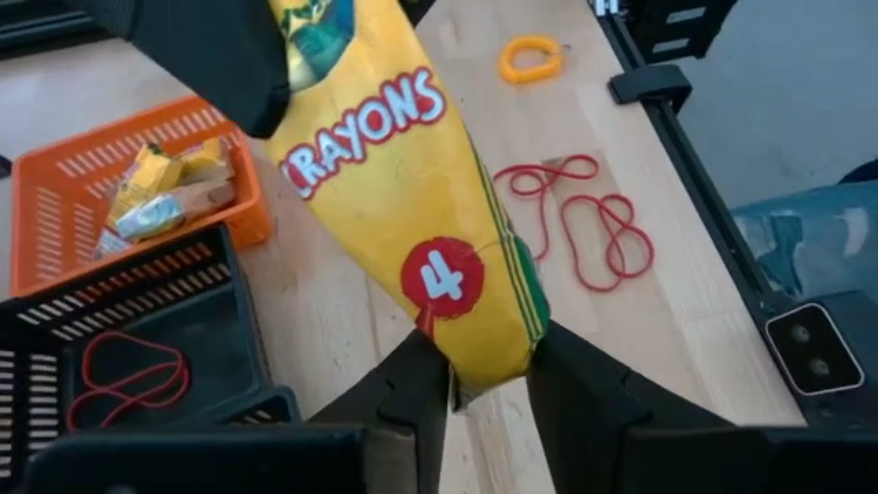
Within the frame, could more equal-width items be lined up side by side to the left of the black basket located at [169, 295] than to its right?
no

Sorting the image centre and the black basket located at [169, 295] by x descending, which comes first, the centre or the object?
the centre

